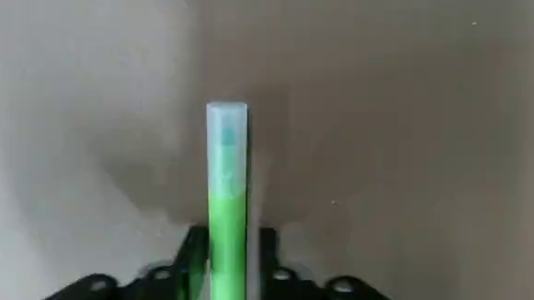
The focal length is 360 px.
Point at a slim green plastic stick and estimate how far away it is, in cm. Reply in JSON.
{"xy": [228, 263], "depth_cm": 13.8}
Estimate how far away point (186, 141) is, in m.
0.138
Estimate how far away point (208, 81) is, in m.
0.132
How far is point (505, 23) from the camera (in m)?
0.132
